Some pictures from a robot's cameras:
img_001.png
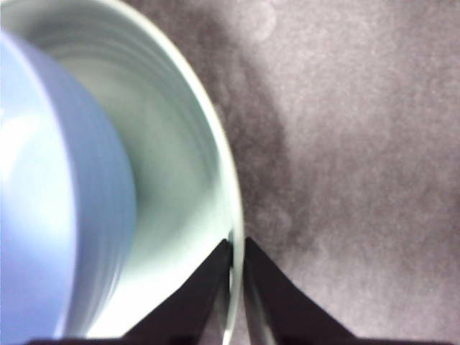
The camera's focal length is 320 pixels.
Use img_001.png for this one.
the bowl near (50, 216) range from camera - 163 mm
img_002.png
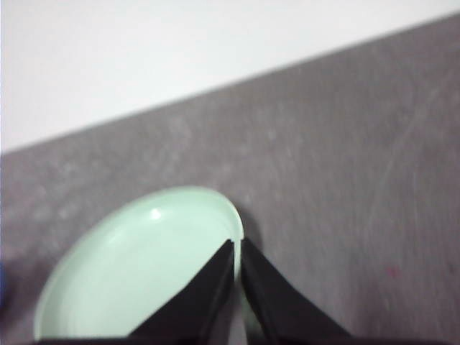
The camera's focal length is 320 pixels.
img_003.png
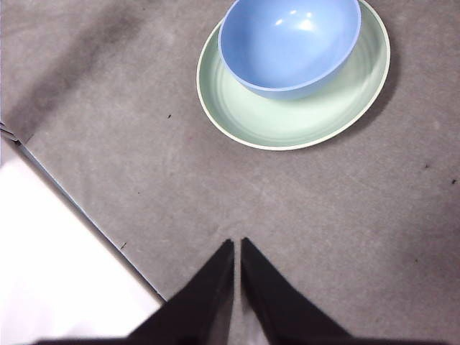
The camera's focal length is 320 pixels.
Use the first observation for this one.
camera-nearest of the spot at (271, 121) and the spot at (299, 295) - the spot at (299, 295)
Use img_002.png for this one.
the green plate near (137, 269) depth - 327 mm
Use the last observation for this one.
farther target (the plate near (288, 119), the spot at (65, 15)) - the spot at (65, 15)
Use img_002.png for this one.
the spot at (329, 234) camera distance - 285 mm
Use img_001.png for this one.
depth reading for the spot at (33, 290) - 157 mm
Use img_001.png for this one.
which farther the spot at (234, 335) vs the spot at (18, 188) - the spot at (18, 188)
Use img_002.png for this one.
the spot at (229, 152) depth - 468 mm
